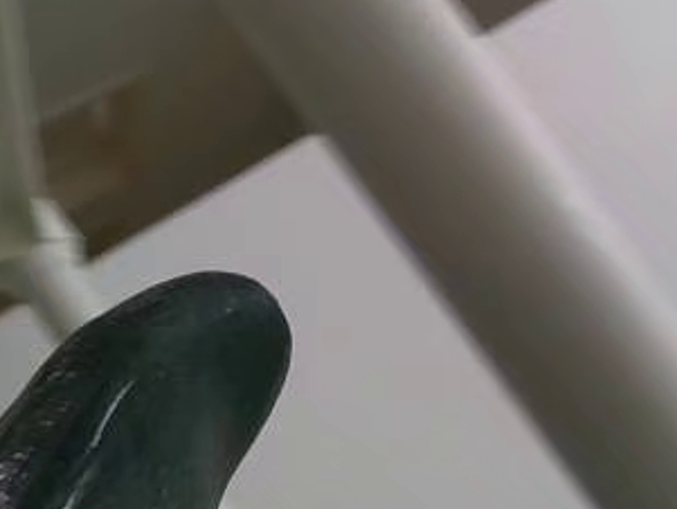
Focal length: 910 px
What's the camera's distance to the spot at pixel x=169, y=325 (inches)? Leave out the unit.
3.2

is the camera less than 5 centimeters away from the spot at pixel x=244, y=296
no

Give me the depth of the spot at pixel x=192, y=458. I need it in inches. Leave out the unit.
3.2

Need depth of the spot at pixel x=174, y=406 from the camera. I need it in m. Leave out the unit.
0.078

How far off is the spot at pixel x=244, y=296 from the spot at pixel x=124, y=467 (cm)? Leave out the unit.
2.7

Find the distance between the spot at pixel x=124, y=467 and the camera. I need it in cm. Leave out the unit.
7.0

